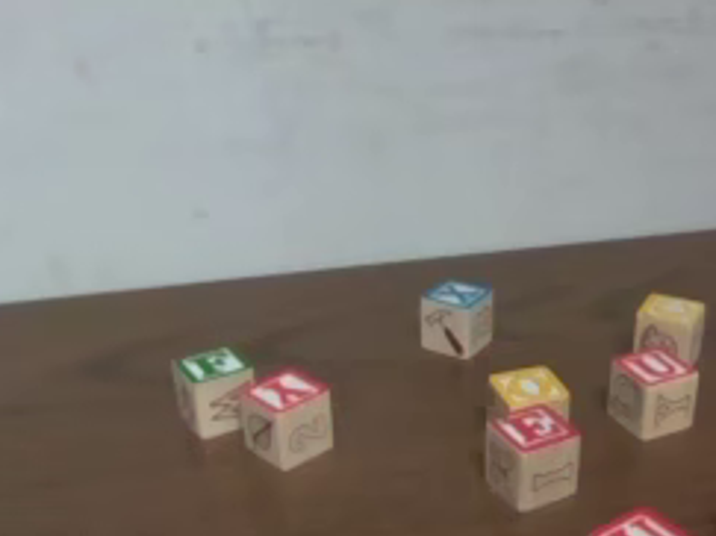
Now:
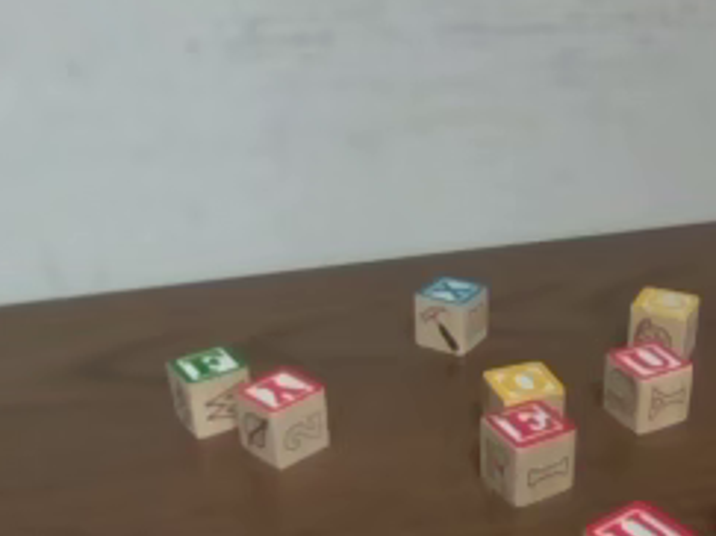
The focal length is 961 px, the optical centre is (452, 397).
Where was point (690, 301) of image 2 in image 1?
[696, 308]
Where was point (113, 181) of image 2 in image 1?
[120, 180]
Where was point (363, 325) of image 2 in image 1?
[369, 327]
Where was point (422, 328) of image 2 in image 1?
[428, 331]
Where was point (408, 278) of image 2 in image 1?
[413, 281]
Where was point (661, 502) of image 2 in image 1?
[665, 508]
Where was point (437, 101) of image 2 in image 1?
[445, 105]
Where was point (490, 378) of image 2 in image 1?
[495, 382]
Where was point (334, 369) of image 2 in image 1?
[339, 371]
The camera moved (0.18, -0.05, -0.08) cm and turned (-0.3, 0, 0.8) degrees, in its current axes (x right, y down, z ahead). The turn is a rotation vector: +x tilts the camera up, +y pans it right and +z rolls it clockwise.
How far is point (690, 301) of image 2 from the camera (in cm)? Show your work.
Same point in image 1: (696, 308)
Lens distortion: small
Without the rotation = (696, 308) rotated by (0.3, 0, -0.8) degrees = (695, 300)
Shift in x = 695 − 690 = 5 px, too small to triangulate
Depth ≈ 50.0 cm
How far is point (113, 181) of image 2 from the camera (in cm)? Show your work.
Same point in image 1: (120, 180)
Lens distortion: small
Without the rotation = (120, 180) rotated by (0.3, 0, -0.8) degrees = (117, 179)
Shift in x = 117 − 113 = 4 px, too small to triangulate
Depth ≈ 56.6 cm
